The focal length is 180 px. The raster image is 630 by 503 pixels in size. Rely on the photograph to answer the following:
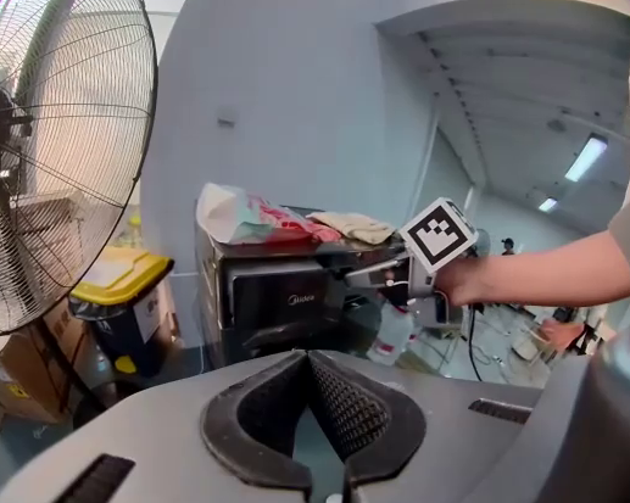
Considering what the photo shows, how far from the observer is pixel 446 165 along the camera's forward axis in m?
2.561

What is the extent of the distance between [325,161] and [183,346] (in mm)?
1449

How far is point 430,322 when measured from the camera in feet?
0.713

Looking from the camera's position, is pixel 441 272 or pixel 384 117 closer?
pixel 441 272

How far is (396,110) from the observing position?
1.317 meters

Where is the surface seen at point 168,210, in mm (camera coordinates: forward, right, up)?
(699, -672, 201)

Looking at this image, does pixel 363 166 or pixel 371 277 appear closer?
pixel 371 277

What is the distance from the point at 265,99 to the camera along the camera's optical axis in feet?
2.512

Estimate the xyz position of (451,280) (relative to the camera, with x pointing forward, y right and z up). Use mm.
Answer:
(203, 172, -35)

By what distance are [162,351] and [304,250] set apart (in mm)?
998

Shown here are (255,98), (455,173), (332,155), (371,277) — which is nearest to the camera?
(371,277)

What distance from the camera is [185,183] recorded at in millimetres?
712

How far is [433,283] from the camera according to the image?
0.658ft

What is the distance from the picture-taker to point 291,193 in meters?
1.065

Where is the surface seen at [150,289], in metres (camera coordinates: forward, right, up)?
(0.545, -0.630, -0.140)

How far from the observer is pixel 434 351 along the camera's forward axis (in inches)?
64.47

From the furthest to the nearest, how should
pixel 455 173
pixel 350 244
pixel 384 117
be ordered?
pixel 455 173, pixel 384 117, pixel 350 244

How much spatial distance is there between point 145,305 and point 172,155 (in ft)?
2.146

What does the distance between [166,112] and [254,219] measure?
2.706ft

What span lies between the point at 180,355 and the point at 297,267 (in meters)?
1.045

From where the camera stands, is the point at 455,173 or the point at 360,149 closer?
the point at 360,149

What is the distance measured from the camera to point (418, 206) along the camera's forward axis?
2.362m

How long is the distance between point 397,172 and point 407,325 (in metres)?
1.370
